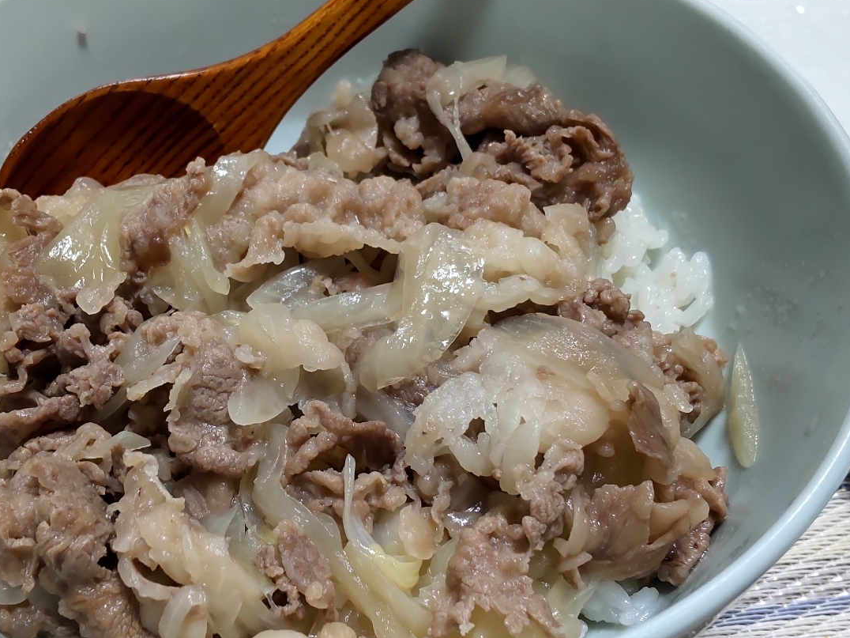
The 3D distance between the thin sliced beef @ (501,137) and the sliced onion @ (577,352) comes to 0.05 m.
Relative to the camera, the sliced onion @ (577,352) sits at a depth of 0.15 m.
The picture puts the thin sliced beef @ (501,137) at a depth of 0.18 m.
